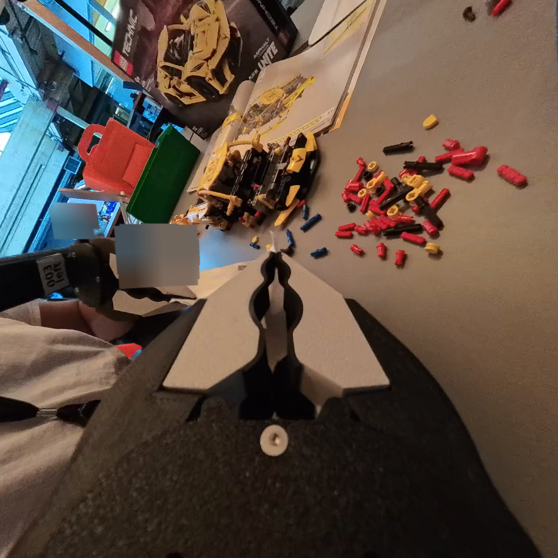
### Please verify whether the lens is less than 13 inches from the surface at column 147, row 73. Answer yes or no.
no

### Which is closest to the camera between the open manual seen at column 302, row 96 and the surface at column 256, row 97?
It's the open manual seen at column 302, row 96.

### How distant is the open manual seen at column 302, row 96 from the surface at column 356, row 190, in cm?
They're about 23.9 centimetres apart.

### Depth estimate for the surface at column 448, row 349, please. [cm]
12.3 centimetres.

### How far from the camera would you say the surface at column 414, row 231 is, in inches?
Somewhere near 6.2 inches.

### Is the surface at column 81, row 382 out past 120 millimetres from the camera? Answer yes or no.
yes

